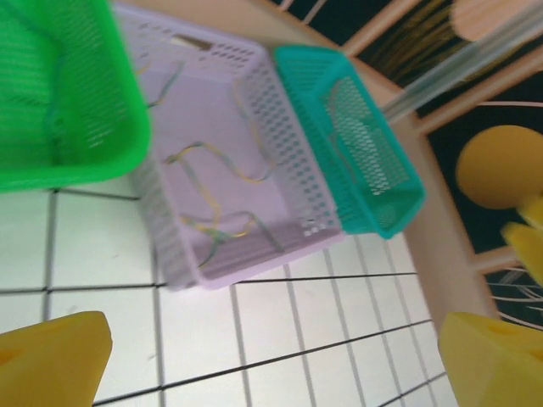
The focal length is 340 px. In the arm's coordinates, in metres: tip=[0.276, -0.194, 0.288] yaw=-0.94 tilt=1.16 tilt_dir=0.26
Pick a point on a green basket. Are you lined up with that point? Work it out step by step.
Green basket: at (74, 120)
Where the gripper would land, going straight down: (53, 383)
Error right in the picture ≈ -0.062 m, ignoring height (the point only appears right of the landing spot because of the viewpoint)
Error up in the picture ≈ 0.249 m
Picture right, in the arm's axes = (cos(yaw), sin(yaw)) = (cos(-0.94), sin(-0.94)) = (0.590, -0.808)
Picture up, in the arm's axes = (-sin(yaw), cos(yaw)) = (0.808, 0.590)
Move = error right × picture right + error up × picture up = -0.062 × (0.590, -0.808) + 0.249 × (0.808, 0.590) = (0.165, 0.197) m
Goal = tip + move = (0.276, -0.194) + (0.165, 0.197) = (0.441, 0.003) m
Distance to move = √(0.165² + 0.197²) = 0.257 m
Lined up (within 0.02 m)? 0.257 ≥ 0.02, so no
